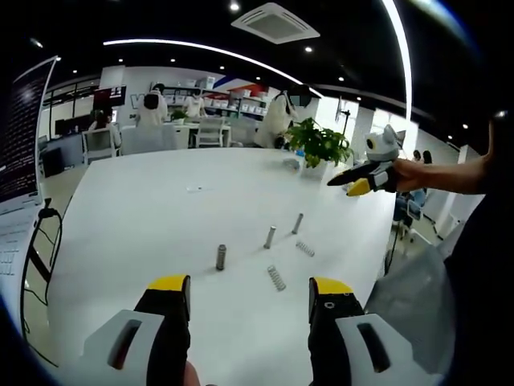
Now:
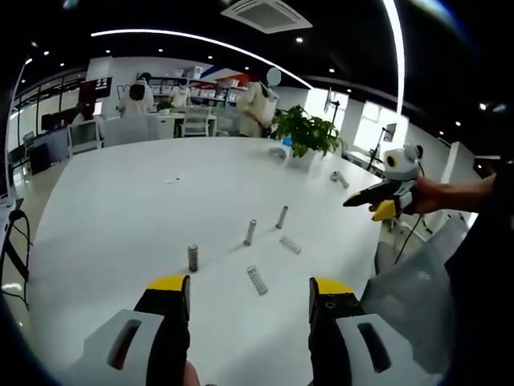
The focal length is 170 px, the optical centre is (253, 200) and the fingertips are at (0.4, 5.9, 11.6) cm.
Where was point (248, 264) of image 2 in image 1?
[268, 264]
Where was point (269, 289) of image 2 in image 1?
[287, 287]
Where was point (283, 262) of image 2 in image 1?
[298, 264]
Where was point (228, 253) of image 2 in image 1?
[249, 255]
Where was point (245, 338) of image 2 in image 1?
[261, 339]
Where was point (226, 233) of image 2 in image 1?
[246, 237]
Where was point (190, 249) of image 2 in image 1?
[220, 249]
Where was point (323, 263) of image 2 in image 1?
[334, 266]
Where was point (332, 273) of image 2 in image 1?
[340, 275]
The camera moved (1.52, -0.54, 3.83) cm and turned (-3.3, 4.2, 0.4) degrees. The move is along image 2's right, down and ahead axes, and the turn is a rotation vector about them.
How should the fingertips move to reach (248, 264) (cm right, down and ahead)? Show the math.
Match in image 1: (268, 264)
Lens distortion: too large to triangulate
Depth ≈ 29.3 cm
Right of the camera ≈ -0.8 cm
Down from the camera ≈ 11.6 cm
Offset = (right, down, depth) - fingertips = (-0.8, 11.6, 29.3) - (0.4, 5.9, 11.6) = (-1.2, 5.7, 17.7) cm
Between the fingers? no
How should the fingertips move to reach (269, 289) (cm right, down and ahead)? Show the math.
Match in image 1: (287, 287)
Lens distortion: noticeable, but triangulation still works here
Corrected for the turn = (287, 287) rotated by (3.3, -4.2, -0.4) degrees = (274, 274)
Parallax in y = 274 - 289 = -15 px
Pixels from centre = 274 - 200 = 74 px
Depth = (focal length × move down - pixels from centre × move ahead) / parallax = (170 × (-0.54) - 74 × 3.83) / (-15) = (-91.8 - 283.42) / (-15) = -375.22 / (-15) = 25.0 cm
Right of the camera ≈ 2.8 cm
Down from the camera ≈ 14.6 cm
Offset = (right, down, depth) - fingertips = (2.8, 14.6, 25.0) - (0.4, 5.9, 11.6) = (2.4, 8.7, 13.4) cm
Between the fingers? no
